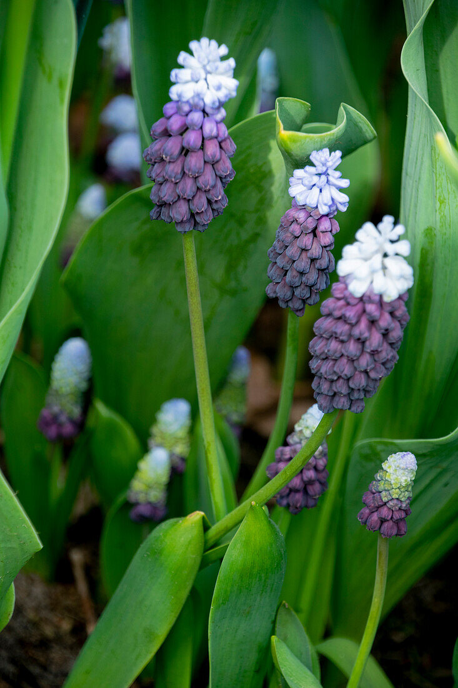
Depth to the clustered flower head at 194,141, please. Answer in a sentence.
It's about 22.4 centimeters away.
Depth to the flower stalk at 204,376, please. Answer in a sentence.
It's about 24.4 centimeters away.
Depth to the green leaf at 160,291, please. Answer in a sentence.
It's about 29.1 centimeters away.
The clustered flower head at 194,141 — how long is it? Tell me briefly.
Around 4.3 centimeters, longest side.
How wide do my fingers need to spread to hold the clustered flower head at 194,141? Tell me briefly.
Just about 1.8 centimeters.
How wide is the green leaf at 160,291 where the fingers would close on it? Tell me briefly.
Maybe 5.2 centimeters.
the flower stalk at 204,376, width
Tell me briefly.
0.3 centimeters wide.
